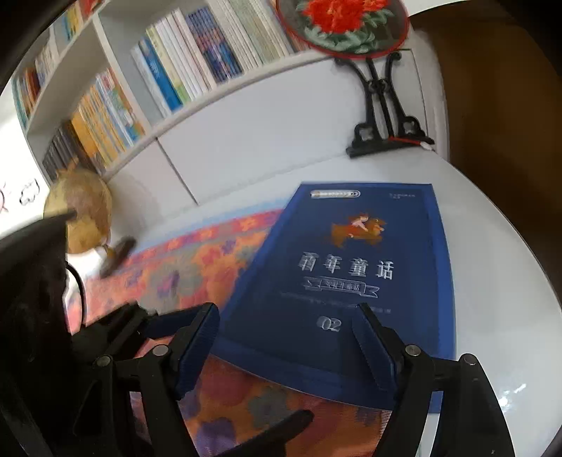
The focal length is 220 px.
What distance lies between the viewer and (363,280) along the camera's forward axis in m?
0.142

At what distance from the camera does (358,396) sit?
0.090 m

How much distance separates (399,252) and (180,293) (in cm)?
22.1

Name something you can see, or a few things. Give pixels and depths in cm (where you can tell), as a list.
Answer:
- brown globe (78, 211)
- white bench (498, 281)
- red flower (343, 25)
- black stand (383, 116): 27.4 cm

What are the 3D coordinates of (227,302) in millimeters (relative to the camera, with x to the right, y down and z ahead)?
(-47, 45, 175)

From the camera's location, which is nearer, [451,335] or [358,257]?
[451,335]

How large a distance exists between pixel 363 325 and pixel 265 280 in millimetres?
98

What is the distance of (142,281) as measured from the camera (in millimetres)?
277

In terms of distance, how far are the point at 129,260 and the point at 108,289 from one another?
8.2cm

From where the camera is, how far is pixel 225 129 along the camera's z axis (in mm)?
322

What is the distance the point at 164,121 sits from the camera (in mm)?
303

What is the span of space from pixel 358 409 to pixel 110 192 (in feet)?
2.009

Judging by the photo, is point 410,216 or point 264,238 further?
point 264,238

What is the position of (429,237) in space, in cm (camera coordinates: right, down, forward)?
(11.5, -0.9, 14.3)

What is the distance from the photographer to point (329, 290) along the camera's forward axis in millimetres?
147

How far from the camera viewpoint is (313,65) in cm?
23.9

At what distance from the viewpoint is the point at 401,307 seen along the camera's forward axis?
0.116m

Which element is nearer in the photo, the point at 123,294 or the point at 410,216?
the point at 410,216
